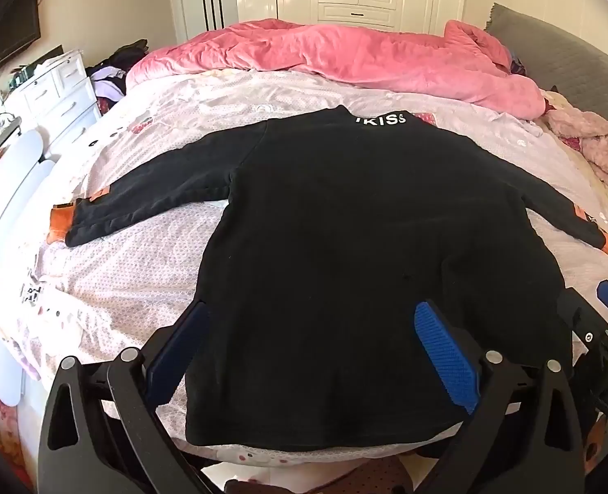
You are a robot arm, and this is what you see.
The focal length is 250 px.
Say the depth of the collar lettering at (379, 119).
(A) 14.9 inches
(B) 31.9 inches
A
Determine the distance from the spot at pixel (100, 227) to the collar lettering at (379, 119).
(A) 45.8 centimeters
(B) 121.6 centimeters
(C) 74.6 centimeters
A
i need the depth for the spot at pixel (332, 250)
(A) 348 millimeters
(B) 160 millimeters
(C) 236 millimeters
C
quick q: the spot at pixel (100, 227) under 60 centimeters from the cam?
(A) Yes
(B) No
A
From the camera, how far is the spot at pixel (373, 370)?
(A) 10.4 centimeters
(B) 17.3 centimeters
B
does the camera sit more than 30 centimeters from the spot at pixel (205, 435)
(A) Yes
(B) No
B
